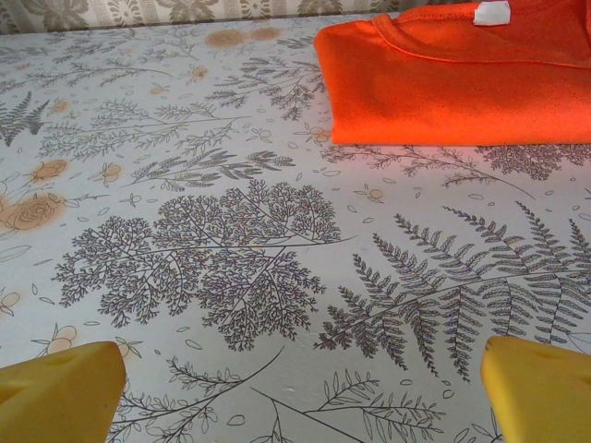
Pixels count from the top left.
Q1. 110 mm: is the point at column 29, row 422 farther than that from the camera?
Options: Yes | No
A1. No

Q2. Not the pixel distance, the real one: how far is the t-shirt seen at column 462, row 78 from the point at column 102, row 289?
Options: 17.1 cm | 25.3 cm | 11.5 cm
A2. 25.3 cm

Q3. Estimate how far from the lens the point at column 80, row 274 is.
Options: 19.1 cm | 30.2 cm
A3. 19.1 cm

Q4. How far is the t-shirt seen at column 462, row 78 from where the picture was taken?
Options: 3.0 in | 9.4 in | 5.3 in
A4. 9.4 in

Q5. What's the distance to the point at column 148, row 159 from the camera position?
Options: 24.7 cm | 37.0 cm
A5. 24.7 cm

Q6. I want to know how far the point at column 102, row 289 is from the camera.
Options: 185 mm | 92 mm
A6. 185 mm

